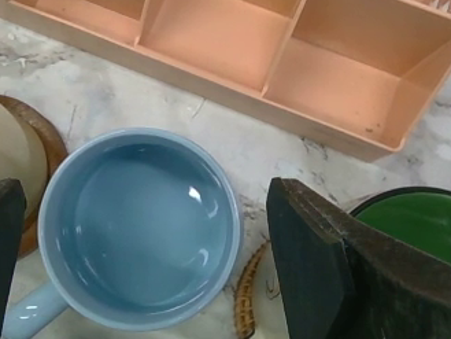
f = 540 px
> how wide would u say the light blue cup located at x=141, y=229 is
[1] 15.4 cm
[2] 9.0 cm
2
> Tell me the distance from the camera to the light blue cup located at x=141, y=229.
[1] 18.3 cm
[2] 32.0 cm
2
